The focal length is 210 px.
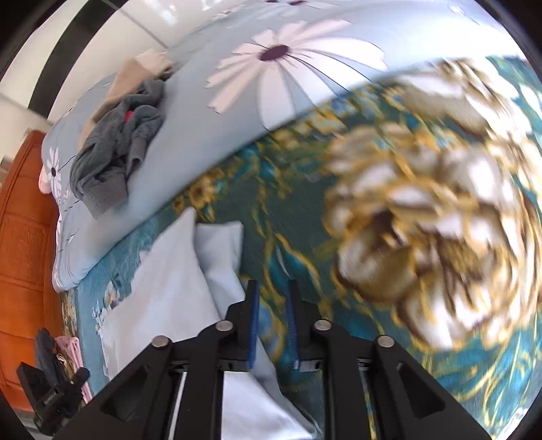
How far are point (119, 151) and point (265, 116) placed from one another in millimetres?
236

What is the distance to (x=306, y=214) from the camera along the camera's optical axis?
0.528 feet

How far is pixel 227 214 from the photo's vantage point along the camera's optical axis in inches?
7.87

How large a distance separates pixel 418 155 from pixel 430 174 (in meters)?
0.019

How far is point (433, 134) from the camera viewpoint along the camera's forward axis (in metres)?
0.123

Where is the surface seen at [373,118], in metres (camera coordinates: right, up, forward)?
(0.095, 0.103, 0.152)

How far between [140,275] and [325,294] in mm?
219

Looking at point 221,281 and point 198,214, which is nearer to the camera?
point 221,281

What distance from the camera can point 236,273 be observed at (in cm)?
16.8

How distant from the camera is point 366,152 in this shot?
0.149 m

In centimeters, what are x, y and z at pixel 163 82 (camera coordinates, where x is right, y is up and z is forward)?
(-22.2, 31.0, 30.5)

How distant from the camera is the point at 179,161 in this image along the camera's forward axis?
0.213m

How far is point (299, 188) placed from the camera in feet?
0.556

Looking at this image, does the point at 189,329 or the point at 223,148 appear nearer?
the point at 189,329

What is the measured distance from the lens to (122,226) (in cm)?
27.3

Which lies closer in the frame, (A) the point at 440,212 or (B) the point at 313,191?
(A) the point at 440,212

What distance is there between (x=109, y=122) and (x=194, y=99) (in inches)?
5.99
